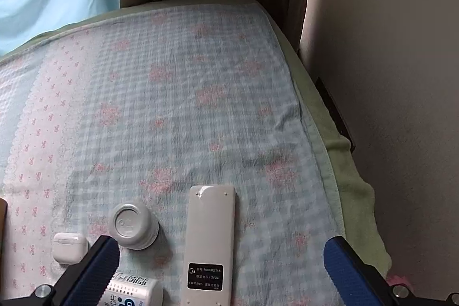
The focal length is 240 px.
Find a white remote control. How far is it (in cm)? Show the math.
Position in the image: (210, 248)
Endpoints: (184, 248), (233, 250)
Span in the image = √((233 − 184)² + (250 − 248)²) = 49 px
Actual span ≈ 5.7 cm
Distance from the camera = focal length × actual span ÷ span in the image = 240 × 5.7 ÷ 49 = 27.9 cm
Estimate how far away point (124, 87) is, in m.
0.398
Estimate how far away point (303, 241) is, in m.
0.276
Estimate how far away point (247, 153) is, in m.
0.333
